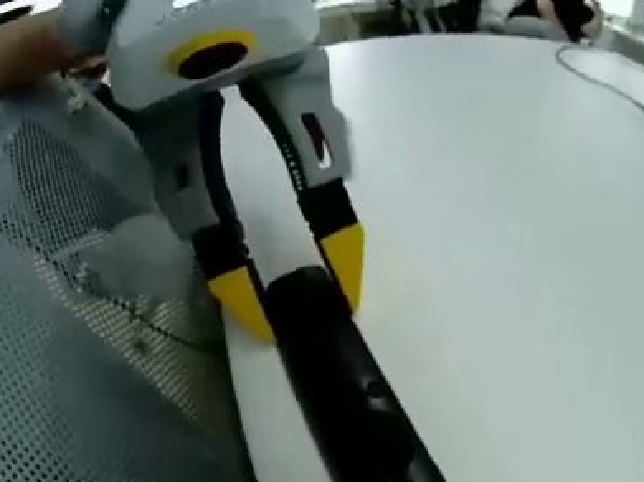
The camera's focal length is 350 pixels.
Guess how far the table at 616,312 is from the lens. A rough figure will do.
15 centimetres.
camera to the remote at 352,393 distance pls
A rough figure will do.
14 centimetres.
Under 20 centimetres from the camera, pixel 286,184?
No.
